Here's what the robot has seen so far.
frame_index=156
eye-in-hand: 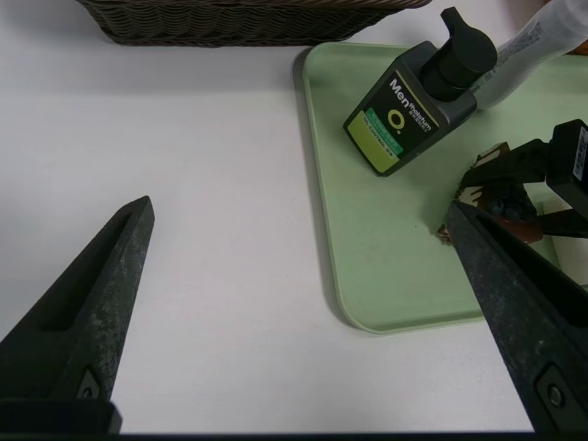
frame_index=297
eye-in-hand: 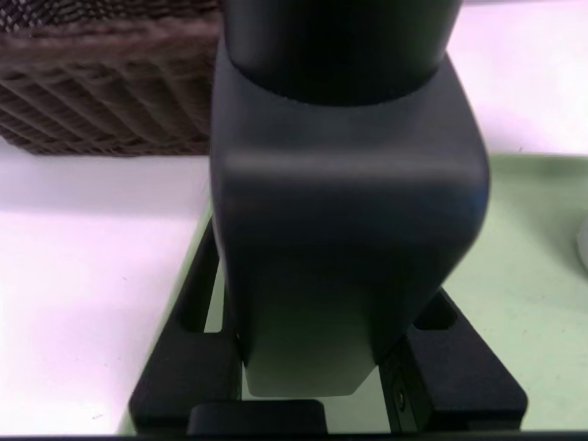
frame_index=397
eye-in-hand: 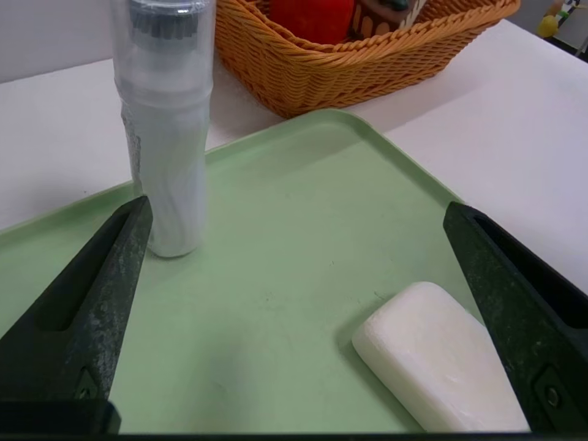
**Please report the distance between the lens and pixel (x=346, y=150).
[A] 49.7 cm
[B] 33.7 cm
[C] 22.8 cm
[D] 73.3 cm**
[B] 33.7 cm

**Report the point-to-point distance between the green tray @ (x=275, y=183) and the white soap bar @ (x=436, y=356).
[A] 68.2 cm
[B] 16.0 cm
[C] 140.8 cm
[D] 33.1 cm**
[B] 16.0 cm

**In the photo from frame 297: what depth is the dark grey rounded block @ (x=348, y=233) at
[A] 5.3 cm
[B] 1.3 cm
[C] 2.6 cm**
[A] 5.3 cm

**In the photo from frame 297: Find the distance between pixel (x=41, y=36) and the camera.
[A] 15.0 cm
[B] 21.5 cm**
[A] 15.0 cm

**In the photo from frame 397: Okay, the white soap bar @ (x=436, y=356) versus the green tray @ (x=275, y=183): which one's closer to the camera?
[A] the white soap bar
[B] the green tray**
[A] the white soap bar

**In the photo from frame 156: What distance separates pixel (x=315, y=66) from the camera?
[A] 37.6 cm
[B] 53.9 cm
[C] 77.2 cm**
[A] 37.6 cm

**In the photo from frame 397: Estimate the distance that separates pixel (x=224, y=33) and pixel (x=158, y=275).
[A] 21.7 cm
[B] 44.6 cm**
[A] 21.7 cm

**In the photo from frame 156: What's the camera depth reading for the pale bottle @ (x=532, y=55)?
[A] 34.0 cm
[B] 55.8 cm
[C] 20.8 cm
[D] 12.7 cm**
[A] 34.0 cm

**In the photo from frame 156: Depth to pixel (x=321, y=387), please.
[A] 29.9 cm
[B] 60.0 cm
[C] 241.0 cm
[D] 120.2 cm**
[A] 29.9 cm

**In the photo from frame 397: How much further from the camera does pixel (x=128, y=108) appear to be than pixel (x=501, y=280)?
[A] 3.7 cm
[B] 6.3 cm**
[B] 6.3 cm

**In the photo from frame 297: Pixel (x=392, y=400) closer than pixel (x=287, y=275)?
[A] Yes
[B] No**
[B] No

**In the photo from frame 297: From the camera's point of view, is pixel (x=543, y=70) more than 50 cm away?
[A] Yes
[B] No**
[B] No

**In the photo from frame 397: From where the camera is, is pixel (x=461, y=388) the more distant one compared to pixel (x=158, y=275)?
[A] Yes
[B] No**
[B] No

